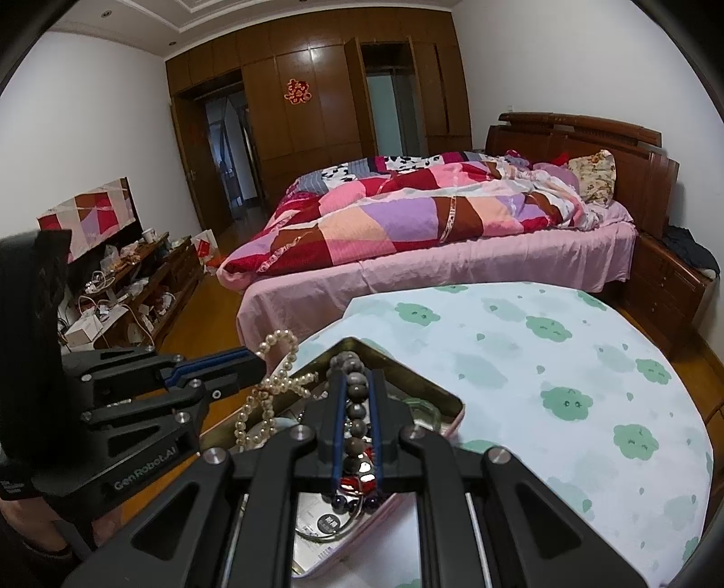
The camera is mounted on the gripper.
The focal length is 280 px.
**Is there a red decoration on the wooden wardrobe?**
Yes, there is a red decoration on the wardrobe.

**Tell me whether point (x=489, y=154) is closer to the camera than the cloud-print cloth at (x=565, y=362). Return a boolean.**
false

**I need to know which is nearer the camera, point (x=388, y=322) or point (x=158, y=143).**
point (x=388, y=322)

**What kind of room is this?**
A bedroom

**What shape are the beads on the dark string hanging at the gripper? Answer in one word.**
Round

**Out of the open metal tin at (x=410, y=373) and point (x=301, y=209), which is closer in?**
the open metal tin at (x=410, y=373)

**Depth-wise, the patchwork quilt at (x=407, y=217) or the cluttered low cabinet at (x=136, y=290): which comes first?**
the patchwork quilt

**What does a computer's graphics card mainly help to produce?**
Images on the screen

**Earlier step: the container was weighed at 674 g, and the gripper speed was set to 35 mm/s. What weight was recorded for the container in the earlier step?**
The recorded weight was 674 g.

